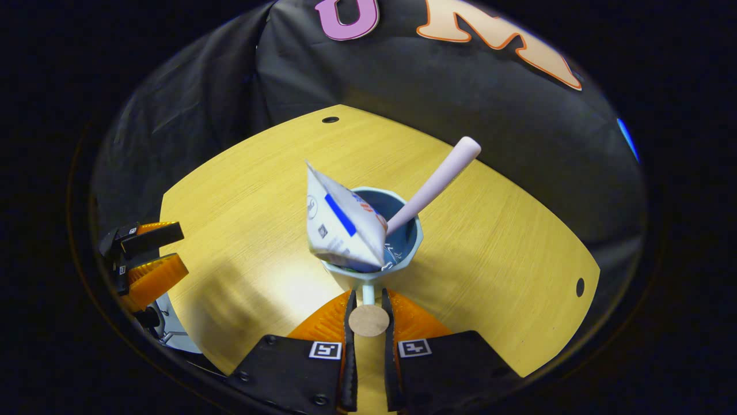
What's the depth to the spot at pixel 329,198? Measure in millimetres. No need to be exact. about 79 mm
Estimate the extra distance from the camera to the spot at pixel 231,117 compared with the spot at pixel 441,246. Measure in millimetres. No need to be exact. about 387 mm
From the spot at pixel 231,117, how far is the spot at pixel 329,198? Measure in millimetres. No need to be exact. about 1056 mm
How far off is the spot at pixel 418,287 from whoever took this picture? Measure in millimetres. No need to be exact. about 211 mm
